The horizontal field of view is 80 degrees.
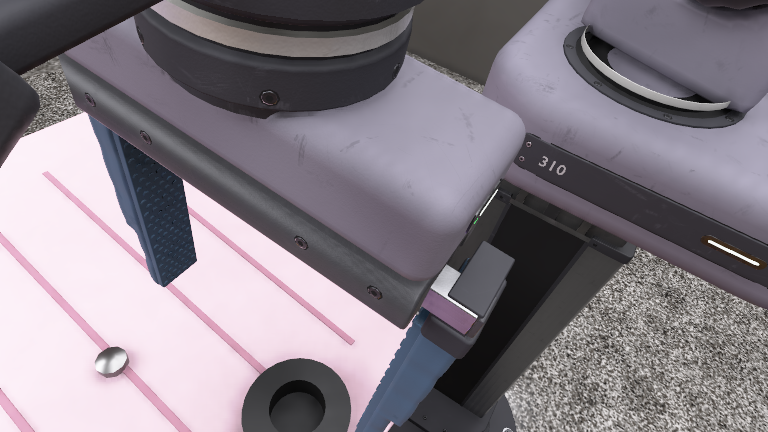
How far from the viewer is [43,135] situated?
0.46m

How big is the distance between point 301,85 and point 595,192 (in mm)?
262

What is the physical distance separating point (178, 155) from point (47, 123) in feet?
6.20

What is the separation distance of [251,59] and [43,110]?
6.590ft

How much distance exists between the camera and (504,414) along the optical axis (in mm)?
1136

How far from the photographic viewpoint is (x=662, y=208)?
286 millimetres

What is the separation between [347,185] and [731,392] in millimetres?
1658

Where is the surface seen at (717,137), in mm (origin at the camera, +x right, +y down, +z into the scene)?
(206, -49, 286)

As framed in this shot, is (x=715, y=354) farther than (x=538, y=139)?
Yes

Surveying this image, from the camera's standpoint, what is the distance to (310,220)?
0.12m

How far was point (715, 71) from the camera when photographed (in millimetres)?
295

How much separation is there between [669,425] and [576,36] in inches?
50.24

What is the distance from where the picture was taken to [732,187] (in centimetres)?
26.3

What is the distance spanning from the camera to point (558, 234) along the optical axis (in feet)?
1.96

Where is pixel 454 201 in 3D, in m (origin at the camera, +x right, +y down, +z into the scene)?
(0.014, -0.003, 0.092)

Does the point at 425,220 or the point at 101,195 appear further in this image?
the point at 101,195

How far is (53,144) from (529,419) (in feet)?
3.84

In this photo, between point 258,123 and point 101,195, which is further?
point 101,195

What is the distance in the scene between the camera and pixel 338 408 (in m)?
0.30

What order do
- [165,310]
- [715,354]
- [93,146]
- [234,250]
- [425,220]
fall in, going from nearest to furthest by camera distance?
[425,220]
[165,310]
[234,250]
[93,146]
[715,354]

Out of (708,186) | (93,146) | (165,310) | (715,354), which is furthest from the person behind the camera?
(715,354)

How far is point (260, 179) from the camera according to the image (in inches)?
4.55

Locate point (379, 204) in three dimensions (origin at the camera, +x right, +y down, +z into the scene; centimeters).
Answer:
(-0.1, -0.2, 9.6)
